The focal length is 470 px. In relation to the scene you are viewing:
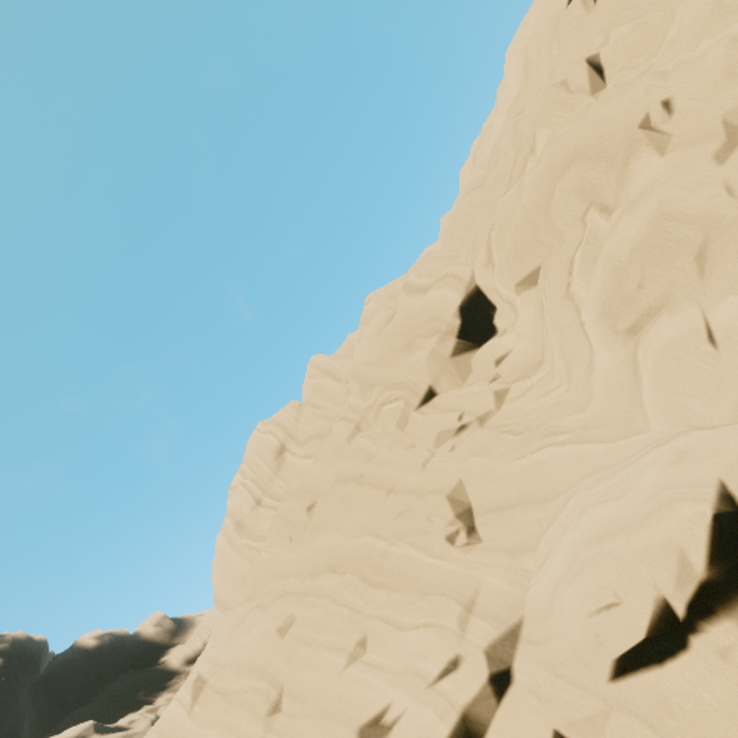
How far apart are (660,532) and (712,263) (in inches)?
229

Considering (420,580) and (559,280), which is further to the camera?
(559,280)

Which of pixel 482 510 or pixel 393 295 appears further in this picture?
pixel 393 295

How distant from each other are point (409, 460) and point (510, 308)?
6.54m

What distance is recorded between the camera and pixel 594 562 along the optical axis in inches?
356

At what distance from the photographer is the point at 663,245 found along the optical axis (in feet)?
36.5

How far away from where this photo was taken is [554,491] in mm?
12526

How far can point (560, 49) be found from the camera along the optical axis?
17.3m

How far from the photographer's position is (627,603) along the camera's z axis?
838 cm

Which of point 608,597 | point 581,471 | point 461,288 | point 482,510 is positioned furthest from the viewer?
point 461,288

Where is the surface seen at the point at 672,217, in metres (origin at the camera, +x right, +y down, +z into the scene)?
(6.47, -3.19, 11.12)

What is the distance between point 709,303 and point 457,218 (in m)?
12.0

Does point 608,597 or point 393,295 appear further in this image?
point 393,295

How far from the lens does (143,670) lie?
70.7m

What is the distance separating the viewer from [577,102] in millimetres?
15261

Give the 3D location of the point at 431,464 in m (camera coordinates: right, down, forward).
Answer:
(2.16, 3.43, 16.62)

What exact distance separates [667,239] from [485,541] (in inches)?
336

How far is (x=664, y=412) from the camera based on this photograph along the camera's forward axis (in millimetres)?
11160

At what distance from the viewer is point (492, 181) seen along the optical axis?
18.7 m

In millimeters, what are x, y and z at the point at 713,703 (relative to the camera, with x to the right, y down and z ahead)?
(5637, 5530, 7814)

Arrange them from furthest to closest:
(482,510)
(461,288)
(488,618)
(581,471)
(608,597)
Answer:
1. (461,288)
2. (482,510)
3. (581,471)
4. (488,618)
5. (608,597)

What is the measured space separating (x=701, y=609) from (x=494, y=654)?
404cm

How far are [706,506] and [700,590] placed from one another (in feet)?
4.77
